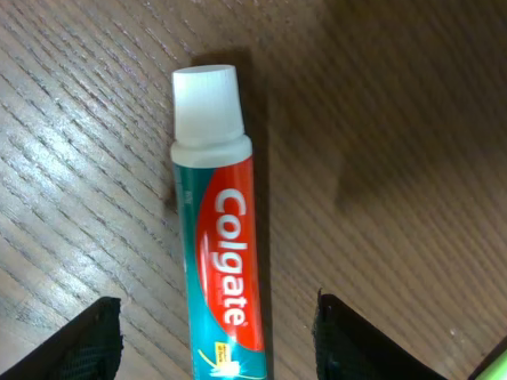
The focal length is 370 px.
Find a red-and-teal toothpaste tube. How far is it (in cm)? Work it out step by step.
Position in the image: (212, 145)
Edge pixels: (182, 230), (254, 225)
Size in pixels = √((254 - 182)² + (230 - 225)²) = 72 px
True size ≈ 2.0 cm
Depth = focal length × true size / size in pixels = 370 × 2.0 / 72 = 10.3 cm
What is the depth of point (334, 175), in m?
0.117
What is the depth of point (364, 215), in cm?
12.3
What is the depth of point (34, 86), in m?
0.105
